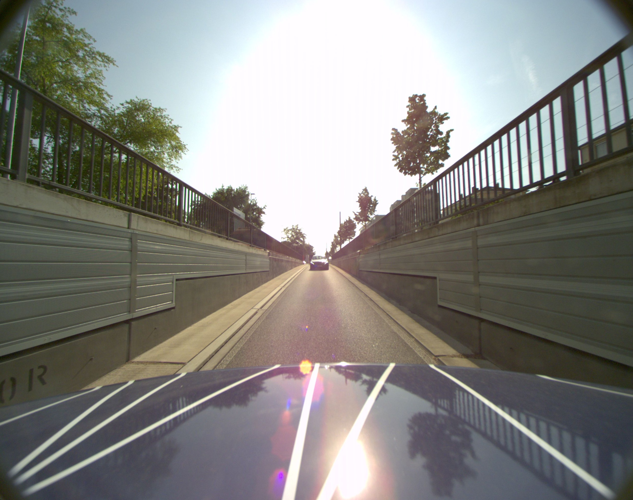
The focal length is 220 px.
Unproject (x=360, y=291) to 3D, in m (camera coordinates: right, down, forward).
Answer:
(1.76, 1.60, 9.21)

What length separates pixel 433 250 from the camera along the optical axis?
4198 mm

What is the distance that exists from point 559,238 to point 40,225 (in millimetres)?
4917

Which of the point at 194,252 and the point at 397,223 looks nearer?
the point at 194,252

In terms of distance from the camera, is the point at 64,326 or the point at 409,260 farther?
the point at 409,260

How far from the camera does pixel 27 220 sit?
209 cm

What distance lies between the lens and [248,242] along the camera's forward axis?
9.23 metres

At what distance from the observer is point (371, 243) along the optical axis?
10129mm

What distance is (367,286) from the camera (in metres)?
9.87

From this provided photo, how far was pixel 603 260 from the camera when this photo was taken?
66.8 inches

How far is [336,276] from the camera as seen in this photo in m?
15.6

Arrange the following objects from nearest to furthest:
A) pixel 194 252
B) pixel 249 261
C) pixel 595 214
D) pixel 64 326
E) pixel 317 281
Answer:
pixel 595 214
pixel 64 326
pixel 194 252
pixel 249 261
pixel 317 281

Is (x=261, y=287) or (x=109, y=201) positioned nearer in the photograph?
(x=109, y=201)

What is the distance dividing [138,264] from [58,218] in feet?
3.57

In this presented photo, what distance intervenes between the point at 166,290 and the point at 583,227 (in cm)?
537

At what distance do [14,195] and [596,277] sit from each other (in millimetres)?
5128

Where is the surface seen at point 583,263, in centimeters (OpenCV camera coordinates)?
(219, 9, 183)

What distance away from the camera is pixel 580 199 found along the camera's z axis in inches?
73.5

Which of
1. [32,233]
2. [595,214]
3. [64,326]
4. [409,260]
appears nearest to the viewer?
[595,214]

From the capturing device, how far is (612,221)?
5.55ft

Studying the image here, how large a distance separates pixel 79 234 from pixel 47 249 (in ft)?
1.28

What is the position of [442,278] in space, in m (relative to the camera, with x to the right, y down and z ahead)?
(2.18, 0.45, 3.87)

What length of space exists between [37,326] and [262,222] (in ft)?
149
